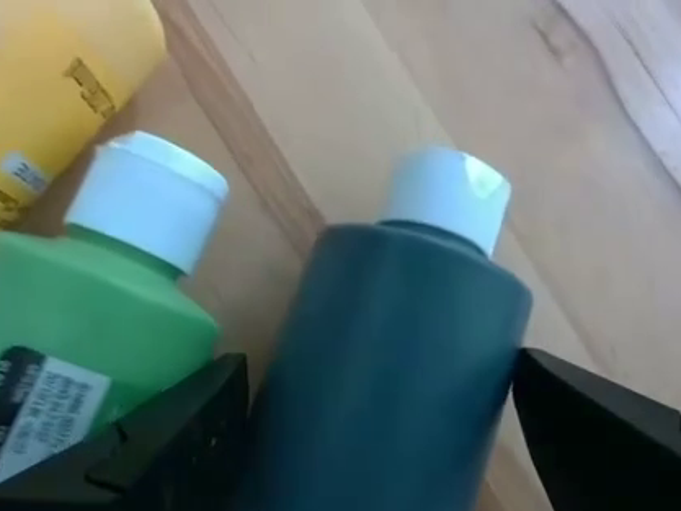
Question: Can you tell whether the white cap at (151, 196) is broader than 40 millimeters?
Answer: no

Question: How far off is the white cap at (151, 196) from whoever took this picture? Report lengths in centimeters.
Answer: 9.9

